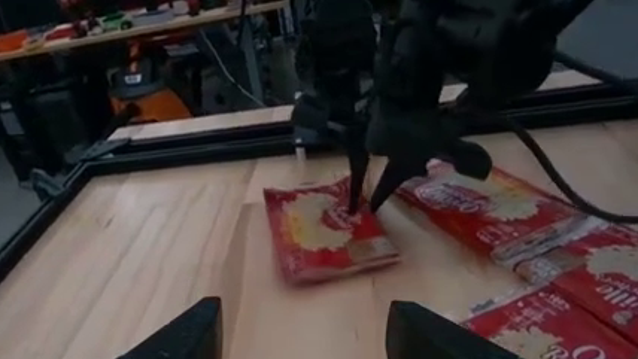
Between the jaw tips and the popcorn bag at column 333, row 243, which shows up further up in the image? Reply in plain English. The popcorn bag at column 333, row 243 is further up in the image.
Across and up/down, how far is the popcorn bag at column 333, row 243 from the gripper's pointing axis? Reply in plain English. Move 4.7 cm right and 9.7 cm down.
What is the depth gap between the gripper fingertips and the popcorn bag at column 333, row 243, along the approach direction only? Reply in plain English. The popcorn bag at column 333, row 243: 31.5 cm.
